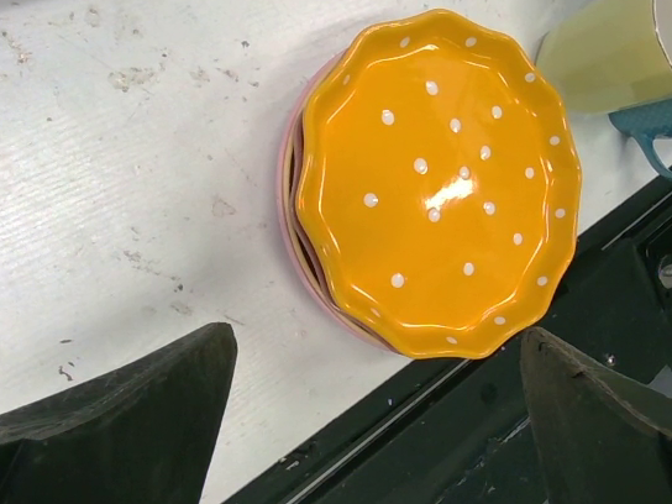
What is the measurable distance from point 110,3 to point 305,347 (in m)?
0.212

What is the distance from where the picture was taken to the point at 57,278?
27.8 cm

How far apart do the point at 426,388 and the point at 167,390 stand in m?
0.282

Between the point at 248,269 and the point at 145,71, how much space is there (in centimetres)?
11.8

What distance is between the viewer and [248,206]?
31.6cm

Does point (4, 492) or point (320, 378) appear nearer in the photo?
point (4, 492)

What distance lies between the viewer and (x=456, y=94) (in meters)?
0.315

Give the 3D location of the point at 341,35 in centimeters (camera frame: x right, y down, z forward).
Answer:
(0.5, -13.5, 34.0)

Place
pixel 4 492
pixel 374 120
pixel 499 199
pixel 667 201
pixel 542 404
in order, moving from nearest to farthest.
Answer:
pixel 4 492 → pixel 542 404 → pixel 374 120 → pixel 499 199 → pixel 667 201

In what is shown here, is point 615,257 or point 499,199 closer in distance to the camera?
point 499,199

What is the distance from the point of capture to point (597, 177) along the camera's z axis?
1.418 feet

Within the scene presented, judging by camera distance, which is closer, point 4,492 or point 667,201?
point 4,492

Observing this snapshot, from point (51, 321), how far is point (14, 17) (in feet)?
0.477

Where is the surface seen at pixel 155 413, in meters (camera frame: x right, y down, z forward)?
(-0.034, 0.031, 0.104)

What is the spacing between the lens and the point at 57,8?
11.03 inches

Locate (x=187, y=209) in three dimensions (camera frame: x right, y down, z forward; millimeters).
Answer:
(-80, -23, 302)

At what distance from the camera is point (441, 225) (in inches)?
12.26

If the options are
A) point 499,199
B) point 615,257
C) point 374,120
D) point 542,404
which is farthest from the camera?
point 615,257

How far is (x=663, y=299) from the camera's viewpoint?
462 millimetres

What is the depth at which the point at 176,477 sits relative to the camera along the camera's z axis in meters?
0.113

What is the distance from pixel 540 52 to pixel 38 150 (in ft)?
1.088

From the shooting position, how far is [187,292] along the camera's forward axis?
301 millimetres

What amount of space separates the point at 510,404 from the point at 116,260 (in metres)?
0.289
